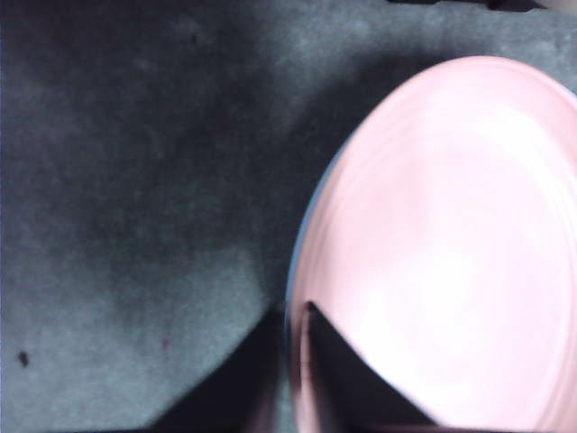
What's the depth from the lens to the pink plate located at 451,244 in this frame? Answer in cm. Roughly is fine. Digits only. 19
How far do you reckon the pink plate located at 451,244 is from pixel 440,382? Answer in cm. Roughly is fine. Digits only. 6
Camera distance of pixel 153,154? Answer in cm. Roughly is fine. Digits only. 14
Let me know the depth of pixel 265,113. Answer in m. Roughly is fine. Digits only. 0.16
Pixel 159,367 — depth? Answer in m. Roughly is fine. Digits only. 0.14
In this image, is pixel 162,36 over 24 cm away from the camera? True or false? false
